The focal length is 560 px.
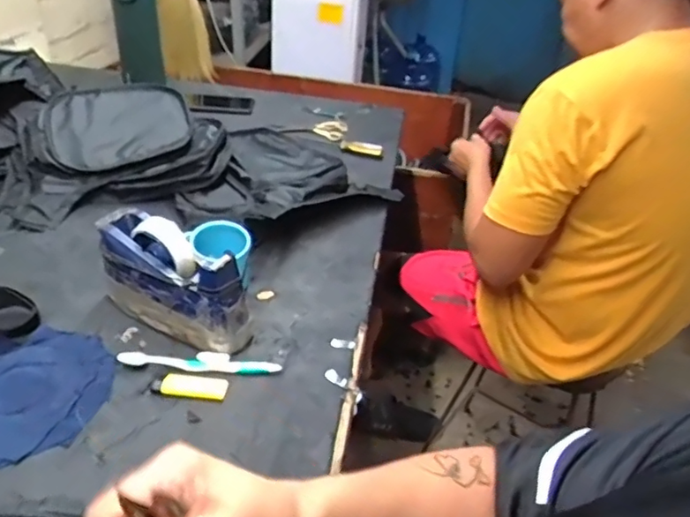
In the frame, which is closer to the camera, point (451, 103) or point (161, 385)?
point (161, 385)

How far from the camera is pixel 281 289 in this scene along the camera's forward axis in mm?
780

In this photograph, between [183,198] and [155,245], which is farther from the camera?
[183,198]

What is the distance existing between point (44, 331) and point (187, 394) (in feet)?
0.685

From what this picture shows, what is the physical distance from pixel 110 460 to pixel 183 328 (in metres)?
0.172

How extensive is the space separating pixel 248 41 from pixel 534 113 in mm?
1944

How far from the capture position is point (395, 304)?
1138 millimetres

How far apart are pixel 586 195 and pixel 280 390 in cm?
50.2

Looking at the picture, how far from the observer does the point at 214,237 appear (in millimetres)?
747

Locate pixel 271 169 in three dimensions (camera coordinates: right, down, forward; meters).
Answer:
(-0.124, -0.150, 0.952)

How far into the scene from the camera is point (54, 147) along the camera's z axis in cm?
88.3

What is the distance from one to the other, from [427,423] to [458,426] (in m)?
0.092

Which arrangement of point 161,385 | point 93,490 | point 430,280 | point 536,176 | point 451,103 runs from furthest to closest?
point 451,103
point 430,280
point 536,176
point 161,385
point 93,490

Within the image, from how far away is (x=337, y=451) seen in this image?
0.568 meters

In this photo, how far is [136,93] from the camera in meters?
0.968

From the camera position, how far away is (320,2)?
71.02 inches

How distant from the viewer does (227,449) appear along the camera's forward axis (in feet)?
1.888

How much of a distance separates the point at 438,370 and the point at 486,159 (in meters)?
0.912

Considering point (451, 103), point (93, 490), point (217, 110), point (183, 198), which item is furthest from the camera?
point (451, 103)

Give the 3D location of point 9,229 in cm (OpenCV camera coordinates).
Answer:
(-49.7, -4.2, 83.7)

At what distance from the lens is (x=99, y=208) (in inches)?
34.92

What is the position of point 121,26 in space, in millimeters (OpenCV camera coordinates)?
(-452, -468, 1140)
